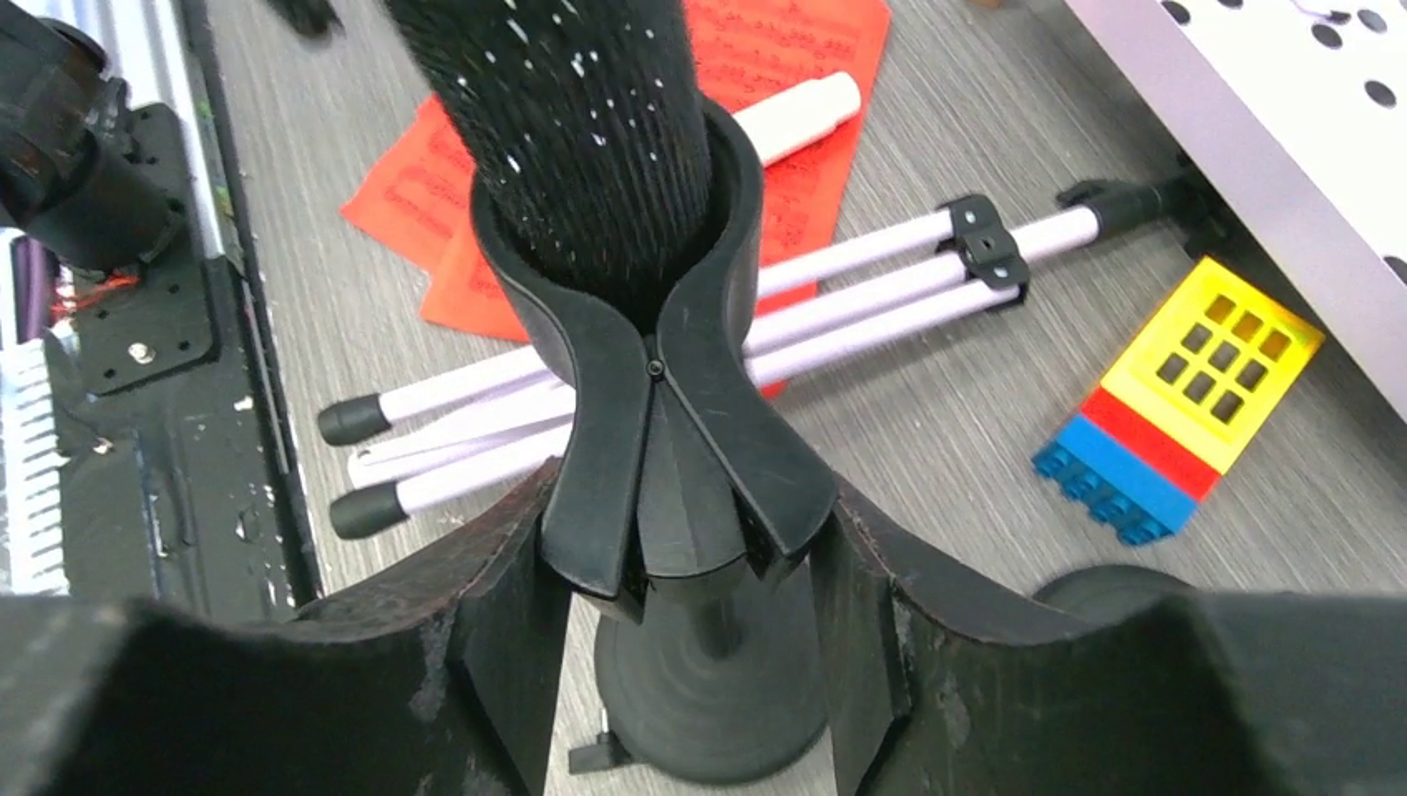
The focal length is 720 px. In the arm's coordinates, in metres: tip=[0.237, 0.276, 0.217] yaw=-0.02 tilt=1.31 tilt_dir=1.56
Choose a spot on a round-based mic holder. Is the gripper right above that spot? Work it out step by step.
Round-based mic holder: pixel (691, 504)
Spot straight below the gripper: (692, 480)
Offset right in the image: about 0.001 m
Offset up in the image: about -0.016 m
Image right, in the arm's axes = (cos(yaw), sin(yaw)) = (cos(-0.02), sin(-0.02)) = (1.000, -0.020)
Image up, in the arm's axes = (-sin(yaw), cos(yaw)) = (0.020, 1.000)
Move = offset right * image right + offset up * image up = 0.001 * (1.000, -0.020) + (-0.016) * (0.020, 1.000) = (0.001, -0.016) m
Target = tip + move = (0.237, 0.276) + (0.001, -0.016) = (0.238, 0.260) m
Distance to move = sqrt(0.001^2 + (-0.016)^2) = 0.016 m
Lined up (within 0.02 m)? 0.016 < 0.02, so yes
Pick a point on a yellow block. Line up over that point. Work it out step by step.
Yellow block: pixel (1203, 373)
Spot straight below the gripper: (692, 480)
Offset right in the image: about 0.232 m
Offset up in the image: about 0.105 m
Image right, in the arm's axes = (cos(yaw), sin(yaw)) = (cos(-0.02), sin(-0.02)) = (1.000, -0.020)
Image up, in the arm's axes = (-sin(yaw), cos(yaw)) = (0.020, 1.000)
Move = offset right * image right + offset up * image up = 0.232 * (1.000, -0.020) + 0.105 * (0.020, 1.000) = (0.234, 0.100) m
Target = tip + move = (0.237, 0.276) + (0.234, 0.100) = (0.471, 0.376) m
Distance to move = sqrt(0.234^2 + 0.100^2) = 0.254 m
Lined up before the move (within 0.02 m)? 0.254 >= 0.02, so no
